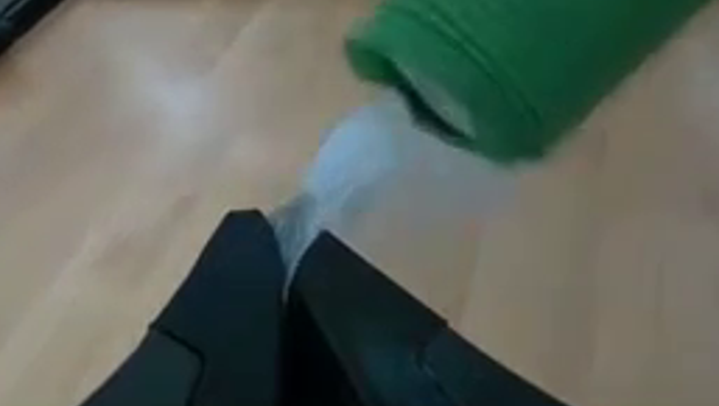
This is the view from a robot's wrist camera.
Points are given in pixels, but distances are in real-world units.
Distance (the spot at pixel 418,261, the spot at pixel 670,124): 14 centimeters
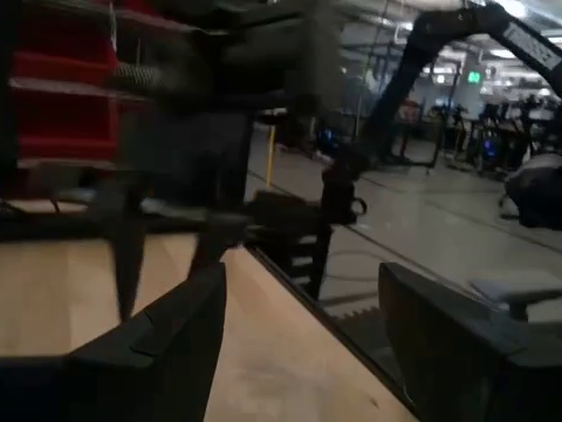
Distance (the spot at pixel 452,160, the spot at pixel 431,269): 311 centimeters
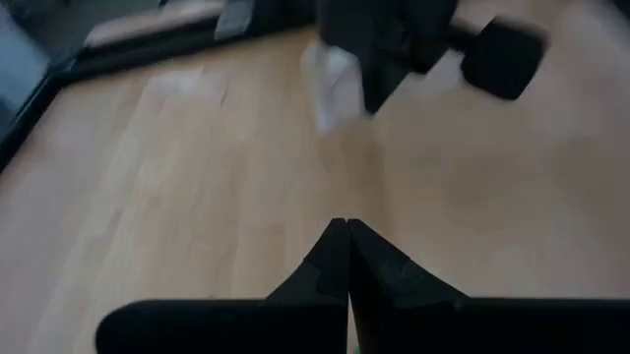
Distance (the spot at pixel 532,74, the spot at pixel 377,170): 13 centimeters
